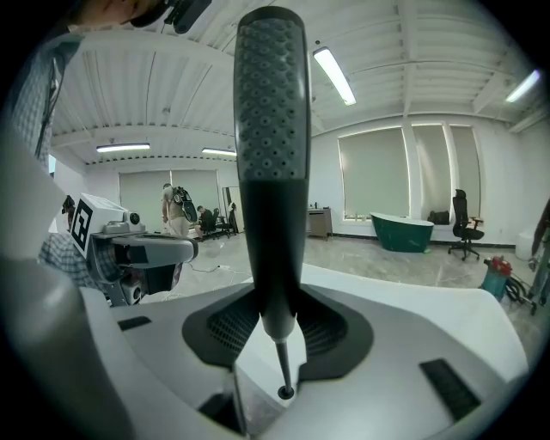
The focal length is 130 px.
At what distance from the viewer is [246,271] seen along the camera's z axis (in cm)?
208.0

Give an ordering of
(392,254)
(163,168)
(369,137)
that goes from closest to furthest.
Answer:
1. (392,254)
2. (369,137)
3. (163,168)

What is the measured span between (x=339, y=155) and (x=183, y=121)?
3.847m

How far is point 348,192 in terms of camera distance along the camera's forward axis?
318.3 cm

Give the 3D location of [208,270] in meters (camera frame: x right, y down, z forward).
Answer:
(-1.262, 0.962, 2.164)

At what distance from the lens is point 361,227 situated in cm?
297.5

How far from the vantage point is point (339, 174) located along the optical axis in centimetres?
320.2

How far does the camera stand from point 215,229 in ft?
15.003

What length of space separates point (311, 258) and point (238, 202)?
148.52 inches

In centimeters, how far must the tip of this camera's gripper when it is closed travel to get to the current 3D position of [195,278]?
245.2

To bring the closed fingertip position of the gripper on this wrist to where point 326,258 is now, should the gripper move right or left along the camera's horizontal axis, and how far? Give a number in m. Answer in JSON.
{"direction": "right", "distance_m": 0.949}

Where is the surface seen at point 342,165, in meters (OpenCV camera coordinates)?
(1.795, -1.445, 3.140)

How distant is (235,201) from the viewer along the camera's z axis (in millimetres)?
5046

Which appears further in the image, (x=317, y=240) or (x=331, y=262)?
(x=317, y=240)

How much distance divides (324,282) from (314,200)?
317.0 cm

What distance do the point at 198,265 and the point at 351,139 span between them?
4.724 m

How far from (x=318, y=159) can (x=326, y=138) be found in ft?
2.072

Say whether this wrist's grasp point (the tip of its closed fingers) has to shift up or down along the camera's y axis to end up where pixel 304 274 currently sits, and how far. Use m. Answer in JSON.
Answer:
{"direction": "down", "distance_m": 0.381}

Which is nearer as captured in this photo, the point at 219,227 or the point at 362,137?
the point at 362,137

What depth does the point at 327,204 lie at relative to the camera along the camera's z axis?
3.526 metres

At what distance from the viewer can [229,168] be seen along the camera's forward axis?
16.926 ft

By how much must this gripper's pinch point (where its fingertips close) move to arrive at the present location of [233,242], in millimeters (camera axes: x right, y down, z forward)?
(-1290, 677, 3679)

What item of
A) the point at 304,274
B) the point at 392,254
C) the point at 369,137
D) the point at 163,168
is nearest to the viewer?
the point at 304,274

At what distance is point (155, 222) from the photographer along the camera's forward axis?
355.6 cm

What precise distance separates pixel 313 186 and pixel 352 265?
8.245ft

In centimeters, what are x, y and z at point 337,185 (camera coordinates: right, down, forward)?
(167.4, -91.9, 329.4)
